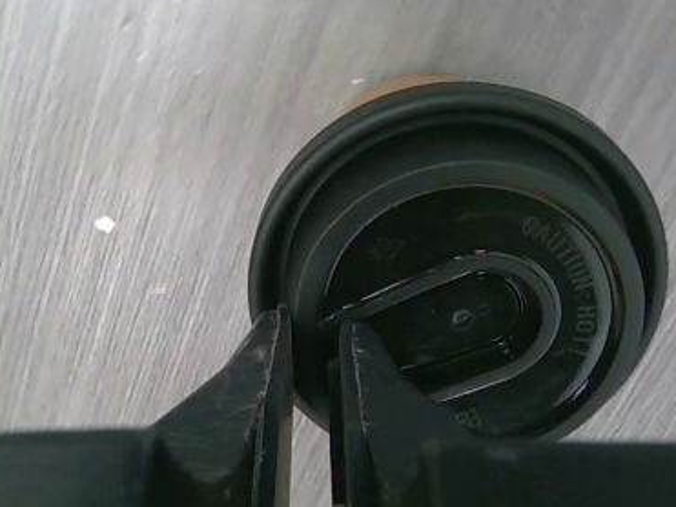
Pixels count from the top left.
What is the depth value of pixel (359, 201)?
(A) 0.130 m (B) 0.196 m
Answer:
(A) 0.130 m
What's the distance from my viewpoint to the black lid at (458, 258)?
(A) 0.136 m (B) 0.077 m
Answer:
(A) 0.136 m
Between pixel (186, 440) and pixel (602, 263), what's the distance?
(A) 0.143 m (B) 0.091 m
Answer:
(B) 0.091 m
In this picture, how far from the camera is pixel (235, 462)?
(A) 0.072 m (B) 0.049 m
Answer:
(A) 0.072 m
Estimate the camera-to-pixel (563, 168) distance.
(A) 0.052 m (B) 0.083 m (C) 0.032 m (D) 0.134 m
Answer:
(D) 0.134 m
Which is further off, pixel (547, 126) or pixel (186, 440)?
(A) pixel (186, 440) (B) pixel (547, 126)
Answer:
(B) pixel (547, 126)
